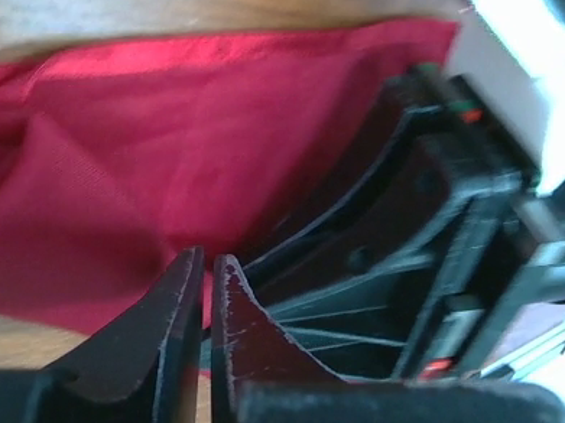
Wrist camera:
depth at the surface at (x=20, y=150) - 5 inches
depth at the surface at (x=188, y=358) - 3 inches
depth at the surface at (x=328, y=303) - 8 inches
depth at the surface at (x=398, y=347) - 8 inches
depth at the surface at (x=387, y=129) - 7 inches
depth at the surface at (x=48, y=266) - 6 inches
